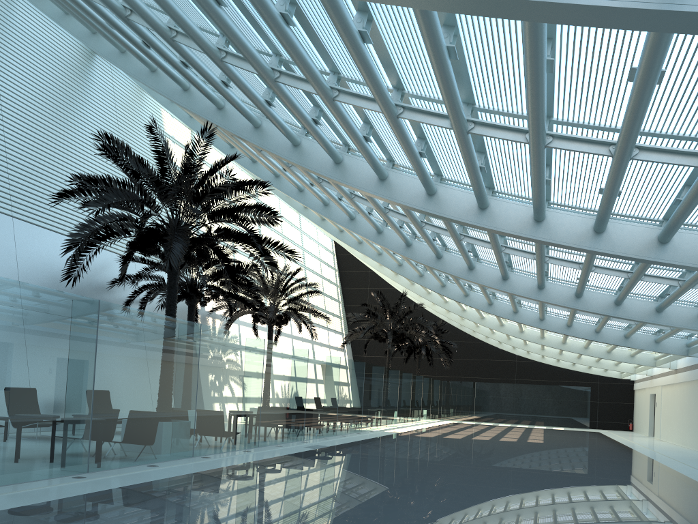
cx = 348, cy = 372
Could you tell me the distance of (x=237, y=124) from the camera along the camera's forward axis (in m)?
11.8

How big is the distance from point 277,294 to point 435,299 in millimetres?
8945

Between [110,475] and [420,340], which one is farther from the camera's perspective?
[420,340]

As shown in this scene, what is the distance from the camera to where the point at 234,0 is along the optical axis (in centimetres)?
714

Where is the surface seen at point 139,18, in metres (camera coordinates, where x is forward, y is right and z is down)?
(9.03, -3.18, -5.38)

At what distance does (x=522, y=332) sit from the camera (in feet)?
90.1

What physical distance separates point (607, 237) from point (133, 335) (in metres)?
7.88

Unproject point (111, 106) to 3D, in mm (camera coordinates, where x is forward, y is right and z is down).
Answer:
(21070, -8422, -9443)

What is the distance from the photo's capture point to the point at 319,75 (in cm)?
745

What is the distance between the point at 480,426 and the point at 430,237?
21858 millimetres

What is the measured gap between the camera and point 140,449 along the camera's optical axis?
33.4 ft

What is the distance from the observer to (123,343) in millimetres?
9651

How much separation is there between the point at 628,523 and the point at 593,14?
591cm

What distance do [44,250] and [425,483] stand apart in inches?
516

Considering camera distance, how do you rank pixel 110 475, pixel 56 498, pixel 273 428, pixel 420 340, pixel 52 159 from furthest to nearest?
pixel 420 340, pixel 52 159, pixel 273 428, pixel 110 475, pixel 56 498

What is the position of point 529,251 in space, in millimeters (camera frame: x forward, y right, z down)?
(12878, 3907, -2625)

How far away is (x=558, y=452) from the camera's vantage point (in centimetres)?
1826

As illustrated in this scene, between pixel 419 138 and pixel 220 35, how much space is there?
322cm

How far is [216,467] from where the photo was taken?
1081 cm

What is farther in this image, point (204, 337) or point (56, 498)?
point (204, 337)

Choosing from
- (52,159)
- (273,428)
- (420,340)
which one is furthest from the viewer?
(420,340)

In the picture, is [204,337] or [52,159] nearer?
[204,337]

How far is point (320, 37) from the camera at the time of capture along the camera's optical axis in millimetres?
7051
